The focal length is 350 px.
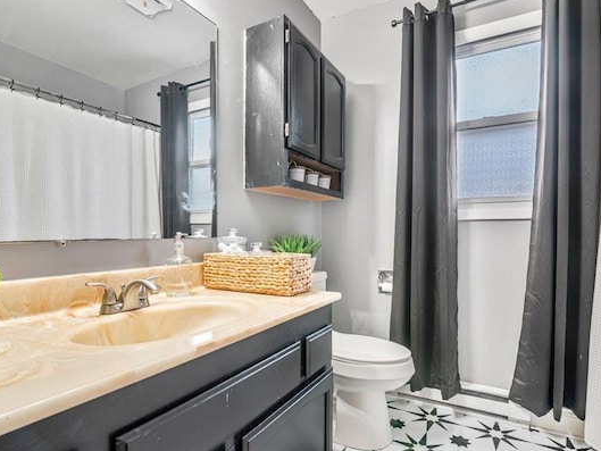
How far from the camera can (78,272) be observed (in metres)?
1.02

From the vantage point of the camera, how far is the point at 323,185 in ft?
6.48

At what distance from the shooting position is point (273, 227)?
1.92 metres

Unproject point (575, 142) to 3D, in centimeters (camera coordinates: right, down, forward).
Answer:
(129, -39, 163)

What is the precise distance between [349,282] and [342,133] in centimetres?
96

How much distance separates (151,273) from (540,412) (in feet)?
5.95

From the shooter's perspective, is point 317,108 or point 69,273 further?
point 317,108

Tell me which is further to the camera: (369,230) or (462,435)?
(369,230)

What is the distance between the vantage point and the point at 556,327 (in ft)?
5.25

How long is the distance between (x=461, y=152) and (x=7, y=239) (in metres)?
2.06

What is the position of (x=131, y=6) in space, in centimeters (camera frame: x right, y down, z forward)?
(-58, -75, 120)

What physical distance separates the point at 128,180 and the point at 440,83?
1.63 metres

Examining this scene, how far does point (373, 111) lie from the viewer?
2.22m

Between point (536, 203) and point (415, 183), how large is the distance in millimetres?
578

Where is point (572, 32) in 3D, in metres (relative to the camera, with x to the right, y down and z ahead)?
(1.28, -0.91, 1.62)

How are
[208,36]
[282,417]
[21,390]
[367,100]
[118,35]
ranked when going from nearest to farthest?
[21,390] → [282,417] → [118,35] → [208,36] → [367,100]

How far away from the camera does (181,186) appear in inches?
53.7

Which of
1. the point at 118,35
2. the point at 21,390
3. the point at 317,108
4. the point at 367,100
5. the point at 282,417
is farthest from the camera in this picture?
the point at 367,100

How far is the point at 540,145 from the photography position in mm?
1681

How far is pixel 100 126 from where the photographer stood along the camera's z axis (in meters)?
1.09

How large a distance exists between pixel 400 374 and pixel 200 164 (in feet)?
4.08

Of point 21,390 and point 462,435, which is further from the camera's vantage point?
point 462,435

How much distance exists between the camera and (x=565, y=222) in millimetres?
1580
